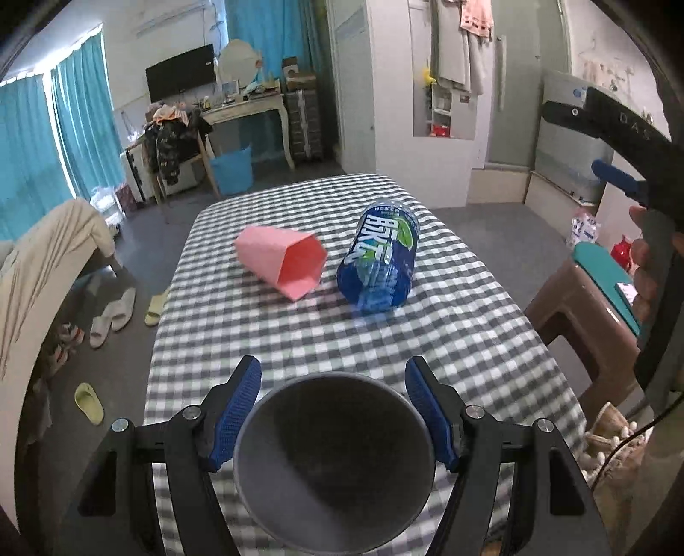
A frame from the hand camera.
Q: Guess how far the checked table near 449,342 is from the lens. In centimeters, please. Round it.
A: approx. 22 cm
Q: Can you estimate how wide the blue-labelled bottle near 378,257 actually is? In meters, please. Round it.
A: approx. 0.06 m
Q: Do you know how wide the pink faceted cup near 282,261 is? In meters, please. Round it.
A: approx. 0.06 m
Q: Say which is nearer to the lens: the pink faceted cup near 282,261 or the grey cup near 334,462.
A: the grey cup
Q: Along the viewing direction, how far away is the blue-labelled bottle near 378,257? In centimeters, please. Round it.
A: approx. 21 cm
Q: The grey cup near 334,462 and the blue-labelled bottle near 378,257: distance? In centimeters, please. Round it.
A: approx. 16 cm
